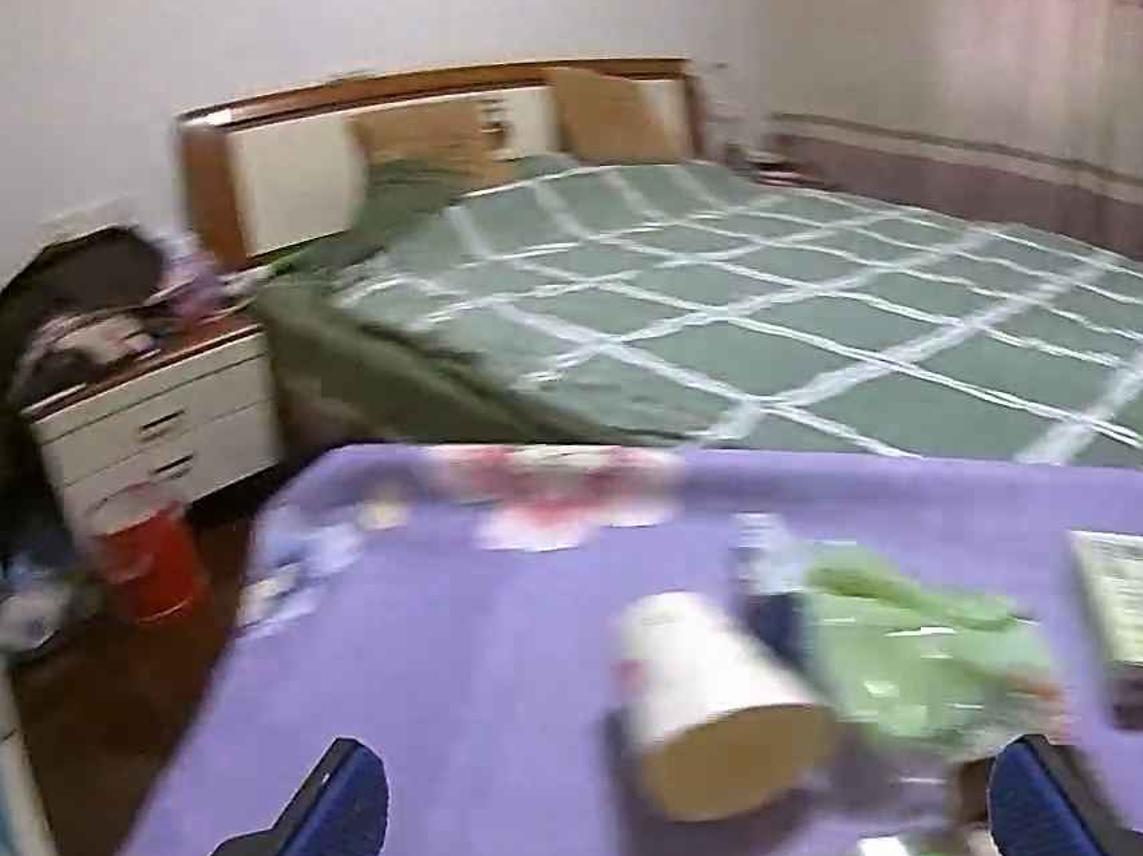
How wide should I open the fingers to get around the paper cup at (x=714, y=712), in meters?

0.095 m

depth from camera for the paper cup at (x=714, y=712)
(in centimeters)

29.5 cm

